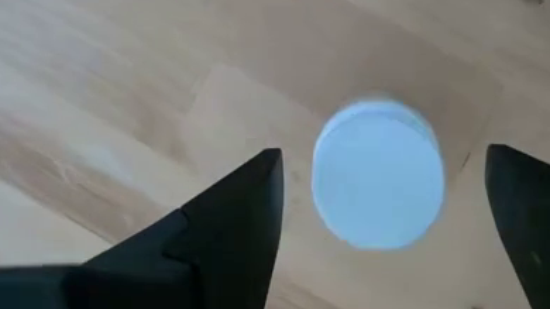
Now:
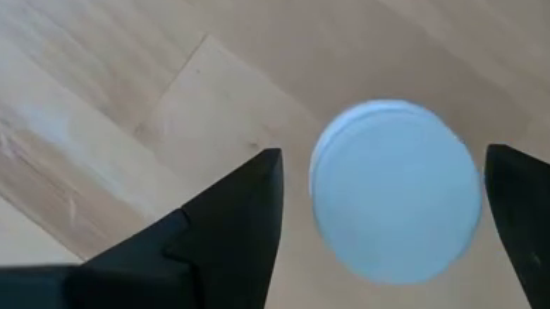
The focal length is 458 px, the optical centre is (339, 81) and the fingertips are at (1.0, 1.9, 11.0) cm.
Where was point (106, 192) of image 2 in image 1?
[153, 205]
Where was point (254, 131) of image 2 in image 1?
[264, 136]
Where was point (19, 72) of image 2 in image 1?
[65, 116]
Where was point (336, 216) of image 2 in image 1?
[330, 201]
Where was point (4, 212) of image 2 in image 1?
[76, 232]
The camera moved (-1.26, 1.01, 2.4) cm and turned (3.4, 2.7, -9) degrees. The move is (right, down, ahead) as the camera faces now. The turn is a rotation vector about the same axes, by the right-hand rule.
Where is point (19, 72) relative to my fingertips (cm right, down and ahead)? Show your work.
Match in image 1: (65, 116)
Lens distortion: small
With the camera's turn undone = (65, 116) rotated by (-3.4, -2.7, 9) degrees = (29, 98)
Shift in y = 98 - 72 = 26 px
Pixels from centre = 98 - 81 = 17 px
Depth = (focal length * move down - pixels from centre * move ahead) / shift = (458 * 1.01 - 17 * 2.4) / 26 = (462.58 - 40.8) / 26 = 421.78 / 26 = 16.2 cm
Right of the camera: about -11.5 cm
Down from the camera: about -0.3 cm
Offset = (right, down, depth) - fingertips = (-11.5, -0.3, 16.2) - (1.0, 1.9, 11.0) = (-12.5, -2.2, 5.2) cm
If I closed now, would that point be between the fingertips? no
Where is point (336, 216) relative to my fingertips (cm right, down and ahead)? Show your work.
Match in image 1: (330, 201)
Lens distortion: small
With the camera's turn undone = (330, 201) rotated by (-3.4, -2.7, 9) degrees = (287, 226)
Shift in x = 287 - 336 = -49 px
Pixels from centre = 287 - 339 = -52 px
Depth = (focal length * move right - pixels from centre * move ahead) / shift = (458 * (-1.26) - (-52) * 2.4) / (-49) = (-577.08 - (-124.8)) / (-49) = -452.28 / (-49) = 9.2 cm
Right of the camera = (x - centre x) * depth / focal length = (336 - 339) * 9.2 / 458 = -0.1 cm
Down from the camera = (y - centre y) * depth / focal length = (216 - 81) * 9.2 / 458 = 2.7 cm
Offset = (right, down, depth) - fingertips = (-0.1, 2.7, 9.2) - (1.0, 1.9, 11.0) = (-1.1, 0.8, -1.8) cm
If I closed now, would that point be between the fingertips? yes
